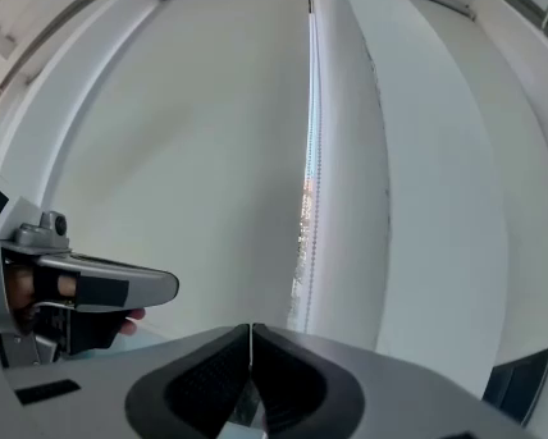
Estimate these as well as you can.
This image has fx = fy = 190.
In this picture, how far from the camera is the point at (91, 183)? Roughly 32.4 centimetres.
In this picture, how far from the camera is the point at (268, 282)? Roughly 24.2 centimetres.
In this picture, how far from the camera is the point at (186, 310)? Roughly 24.3 centimetres.
In this picture, how far from the camera is the point at (114, 233)? Roughly 28.7 centimetres.
